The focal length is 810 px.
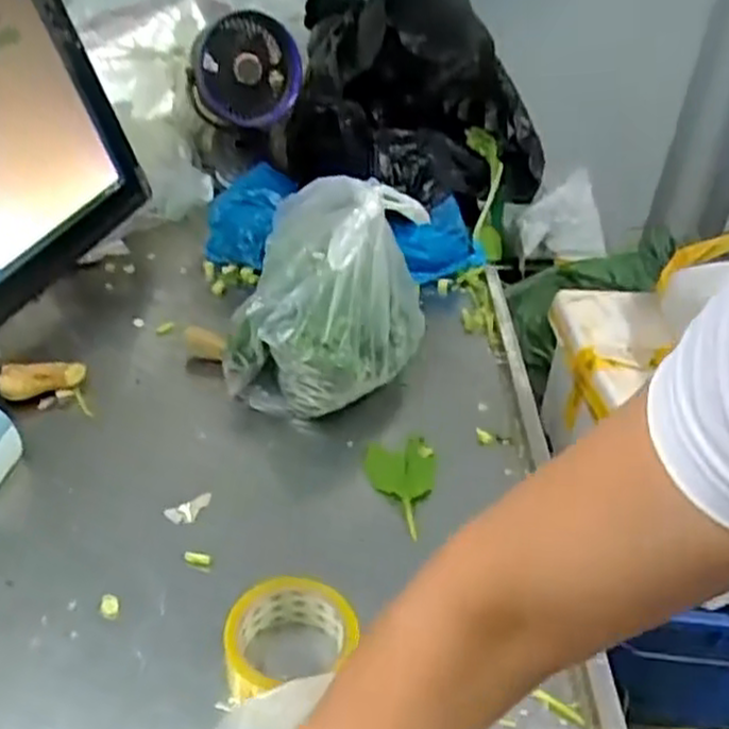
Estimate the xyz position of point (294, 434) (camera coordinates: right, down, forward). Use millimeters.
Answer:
(-73, 73, 847)

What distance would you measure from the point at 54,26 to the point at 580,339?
2.854 feet

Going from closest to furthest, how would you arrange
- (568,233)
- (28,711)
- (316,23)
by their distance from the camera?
1. (28,711)
2. (316,23)
3. (568,233)

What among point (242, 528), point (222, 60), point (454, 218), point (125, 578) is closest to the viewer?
point (125, 578)

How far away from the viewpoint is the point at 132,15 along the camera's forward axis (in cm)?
134.7

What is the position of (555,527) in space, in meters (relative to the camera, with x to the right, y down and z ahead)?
(0.076, 0.065, 0.322)

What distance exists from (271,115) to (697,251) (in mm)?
675

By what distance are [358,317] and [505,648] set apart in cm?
46.2

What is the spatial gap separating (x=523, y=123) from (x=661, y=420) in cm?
111.4

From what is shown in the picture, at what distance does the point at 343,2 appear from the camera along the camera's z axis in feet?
5.20

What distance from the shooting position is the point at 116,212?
105.4 centimetres

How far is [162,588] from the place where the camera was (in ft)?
2.17

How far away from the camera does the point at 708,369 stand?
0.874 feet

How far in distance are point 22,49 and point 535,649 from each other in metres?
0.88

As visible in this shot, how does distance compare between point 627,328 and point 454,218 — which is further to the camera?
point 627,328

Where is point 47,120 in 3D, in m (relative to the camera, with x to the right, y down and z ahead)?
(-0.379, -0.291, 0.969)

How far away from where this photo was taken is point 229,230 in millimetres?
1091

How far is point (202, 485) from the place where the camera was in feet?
2.48

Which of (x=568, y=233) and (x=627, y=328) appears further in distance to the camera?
(x=568, y=233)

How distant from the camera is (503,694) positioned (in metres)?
0.39

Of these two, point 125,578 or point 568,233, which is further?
point 568,233

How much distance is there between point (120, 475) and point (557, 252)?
194.5 cm

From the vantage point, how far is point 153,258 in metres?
1.08
